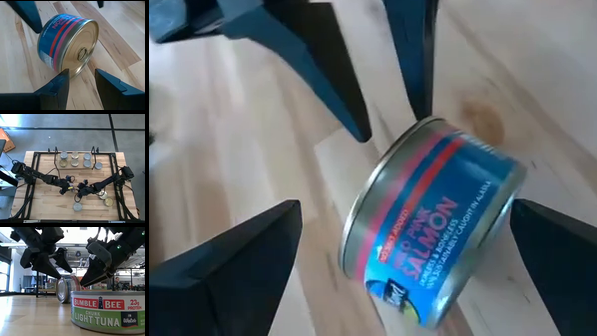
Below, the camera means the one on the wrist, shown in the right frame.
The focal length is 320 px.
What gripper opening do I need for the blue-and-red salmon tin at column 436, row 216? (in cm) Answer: Approx. 4.4cm.
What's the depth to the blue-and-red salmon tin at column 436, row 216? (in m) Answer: Approx. 0.107m.
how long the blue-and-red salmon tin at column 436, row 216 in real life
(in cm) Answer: Approx. 7.2cm.
